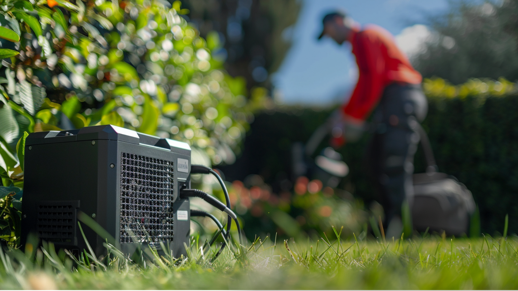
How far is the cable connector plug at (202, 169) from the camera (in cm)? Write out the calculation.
Edges: (190, 169), (211, 169)
Real size ≈ 8.0 cm
Size in the image = 211 - 190 = 21 px
Focal length ≈ 330 px
Distance = focal length * real size / size in the image = 330 * 8.0 / 21 = 125.7 cm
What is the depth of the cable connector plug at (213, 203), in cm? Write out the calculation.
Edges: (179, 191), (236, 215)
Real size ≈ 20.8 cm
Size in the image = sqrt((236 - 179)^2 + (215 - 191)^2) = 62 px
Distance = focal length * real size / size in the image = 330 * 20.8 / 62 = 110.7 cm
